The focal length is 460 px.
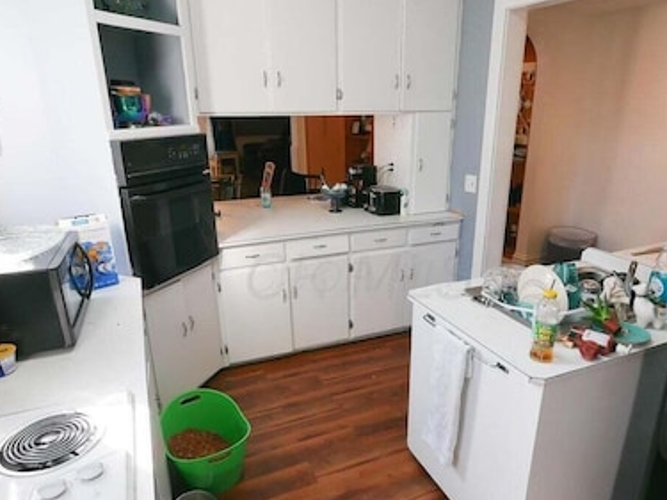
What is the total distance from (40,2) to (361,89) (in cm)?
165

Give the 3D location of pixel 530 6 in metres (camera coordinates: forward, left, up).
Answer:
(2.48, -1.07, 1.30)

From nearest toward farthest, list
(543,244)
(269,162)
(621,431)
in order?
(621,431), (269,162), (543,244)

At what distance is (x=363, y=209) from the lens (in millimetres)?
3350

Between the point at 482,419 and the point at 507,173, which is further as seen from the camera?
the point at 507,173

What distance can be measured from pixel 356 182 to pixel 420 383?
6.02 feet

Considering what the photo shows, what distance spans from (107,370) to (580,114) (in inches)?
178

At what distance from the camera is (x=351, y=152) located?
17.4ft

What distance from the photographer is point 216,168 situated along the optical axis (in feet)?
12.4

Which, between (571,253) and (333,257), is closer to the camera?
(333,257)

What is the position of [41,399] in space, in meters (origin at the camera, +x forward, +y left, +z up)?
(1.27, 0.79, -0.41)

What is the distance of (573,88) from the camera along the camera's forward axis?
4182 millimetres

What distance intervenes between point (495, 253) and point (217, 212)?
77.5 inches

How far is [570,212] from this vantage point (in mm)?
4629

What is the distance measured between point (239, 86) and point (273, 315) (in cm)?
136

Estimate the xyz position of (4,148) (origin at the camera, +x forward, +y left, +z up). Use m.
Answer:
(2.03, 1.37, 0.42)

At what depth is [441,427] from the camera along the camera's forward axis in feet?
5.63

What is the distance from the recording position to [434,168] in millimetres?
3171

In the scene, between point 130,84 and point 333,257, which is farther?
point 333,257

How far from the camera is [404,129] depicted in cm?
317

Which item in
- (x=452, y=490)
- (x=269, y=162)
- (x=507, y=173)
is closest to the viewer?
(x=452, y=490)

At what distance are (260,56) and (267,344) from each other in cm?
172

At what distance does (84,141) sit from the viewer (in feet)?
6.91
